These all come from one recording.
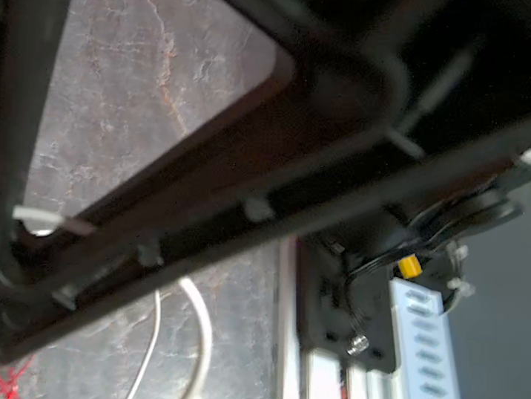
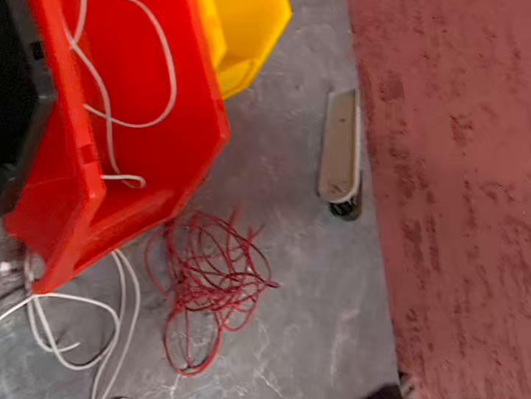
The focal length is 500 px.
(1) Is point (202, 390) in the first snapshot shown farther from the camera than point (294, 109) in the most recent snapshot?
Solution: no
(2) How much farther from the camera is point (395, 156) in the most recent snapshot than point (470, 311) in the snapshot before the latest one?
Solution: 38.3 cm
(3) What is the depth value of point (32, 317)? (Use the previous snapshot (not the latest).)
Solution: roughly 6.8 cm
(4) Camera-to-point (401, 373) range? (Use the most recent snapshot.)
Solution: roughly 86.4 cm
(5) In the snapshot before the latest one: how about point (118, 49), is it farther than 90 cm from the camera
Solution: no
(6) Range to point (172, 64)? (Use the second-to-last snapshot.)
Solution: roughly 44.3 cm
